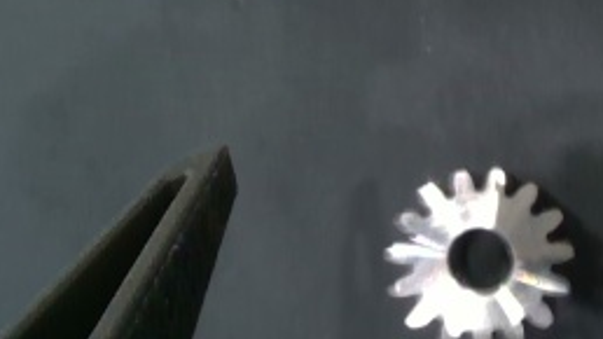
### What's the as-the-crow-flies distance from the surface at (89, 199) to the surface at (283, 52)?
Best guess: 0.07 m.

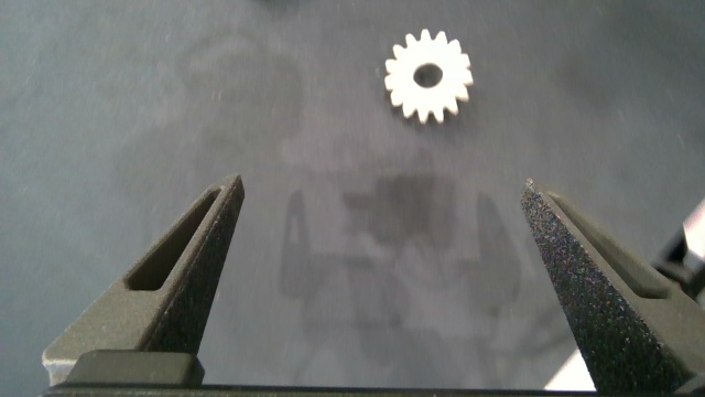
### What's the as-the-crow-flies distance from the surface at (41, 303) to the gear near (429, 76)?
Best guess: 0.26 m.

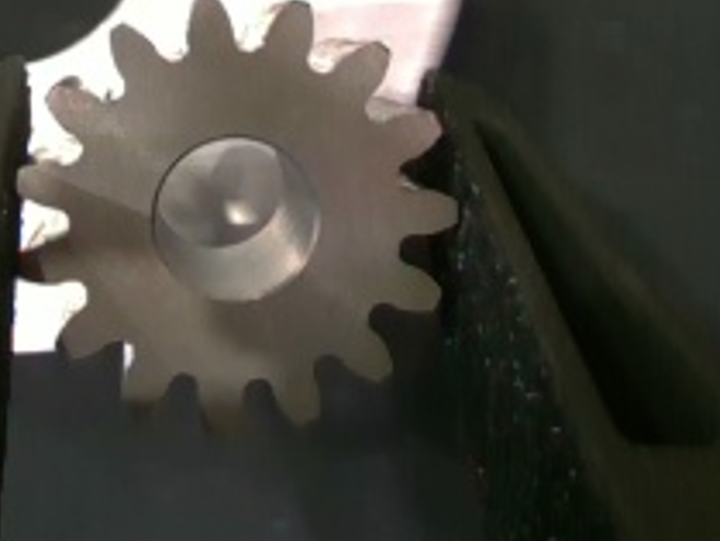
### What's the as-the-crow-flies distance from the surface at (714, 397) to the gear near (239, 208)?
Best guess: 0.05 m.

